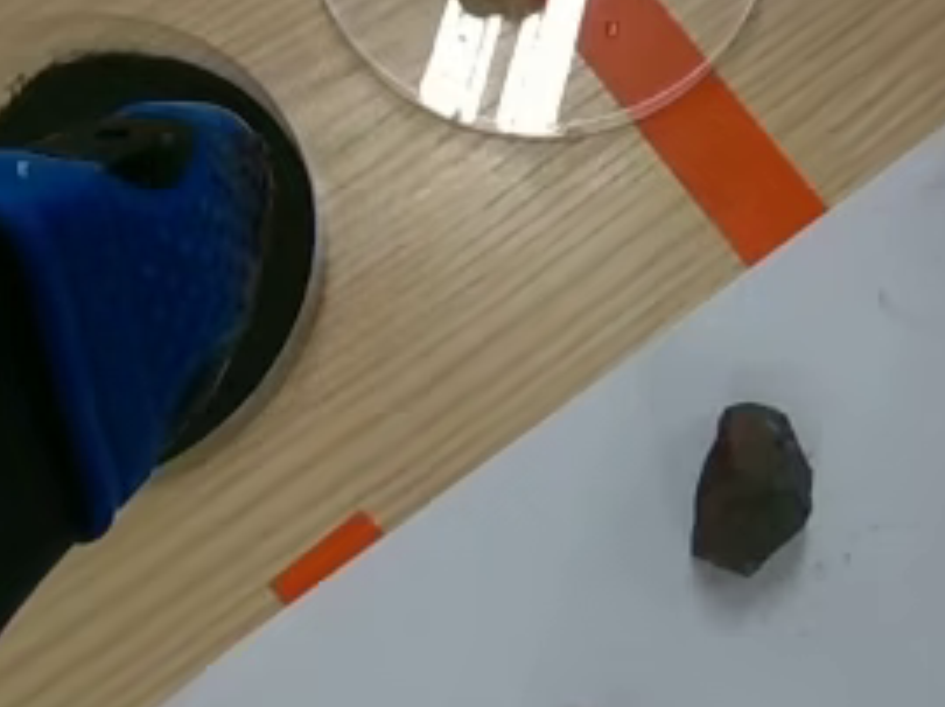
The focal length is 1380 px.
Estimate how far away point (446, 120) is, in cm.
26.4
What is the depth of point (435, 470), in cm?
24.3
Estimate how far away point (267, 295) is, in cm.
24.7
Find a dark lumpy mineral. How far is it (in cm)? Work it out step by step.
Position in the image: (750, 498)
Edges: (730, 567), (781, 414)
Span in pixels = √((781 − 730)² + (567 − 414)²) = 161 px
Actual span ≈ 2.7 cm
Depth = focal length × actual span ÷ span in pixels = 1380 × 2.7 ÷ 161 = 23.1 cm
